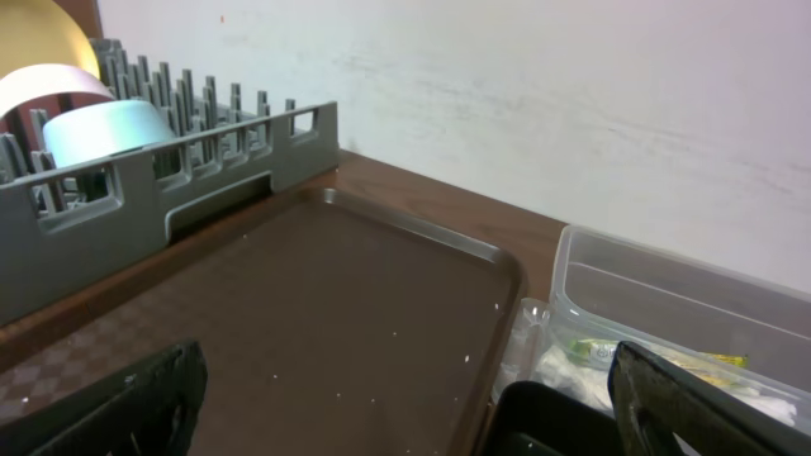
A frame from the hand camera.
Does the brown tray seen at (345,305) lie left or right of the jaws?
The brown tray? left.
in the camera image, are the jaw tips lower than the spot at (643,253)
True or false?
True.
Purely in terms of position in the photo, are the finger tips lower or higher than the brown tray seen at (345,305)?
The finger tips are lower in the photo.
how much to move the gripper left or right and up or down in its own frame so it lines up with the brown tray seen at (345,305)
It's 5.1 cm left and 14.3 cm down.
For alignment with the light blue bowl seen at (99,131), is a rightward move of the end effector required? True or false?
false
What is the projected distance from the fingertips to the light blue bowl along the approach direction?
29.7 cm.
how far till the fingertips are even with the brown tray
22.7 cm in the pointing direction.
